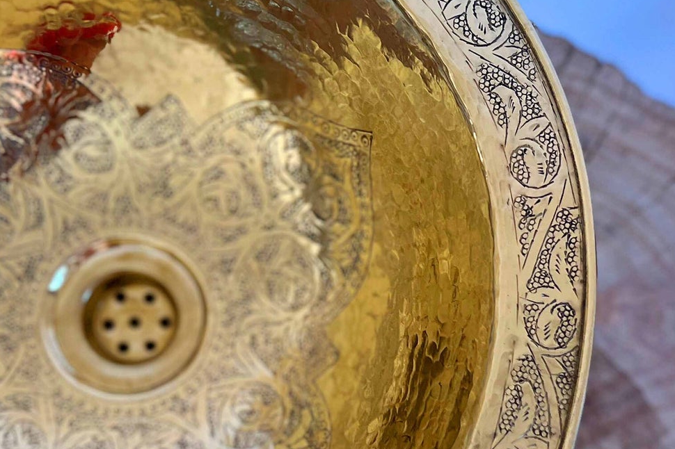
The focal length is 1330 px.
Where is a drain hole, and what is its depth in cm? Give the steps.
Position in the image: (130, 319)
Edges: (85, 319), (177, 319)
Span in the image = 177 − 85 = 92 px
Actual span ≈ 3.6 cm
Depth = focal length × actual span ÷ span in the image = 1330 × 3.6 ÷ 92 = 52.0 cm
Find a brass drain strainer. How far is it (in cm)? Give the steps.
Position in the image: (123, 317)
Edges: (43, 336), (202, 297)
Span in the image = √((202 − 43)² + (336 − 297)²) = 164 px
Actual span ≈ 6.4 cm
Depth = focal length × actual span ÷ span in the image = 1330 × 6.4 ÷ 164 = 51.9 cm
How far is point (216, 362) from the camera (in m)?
0.521
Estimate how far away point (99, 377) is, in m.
0.517
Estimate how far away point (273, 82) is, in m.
0.508
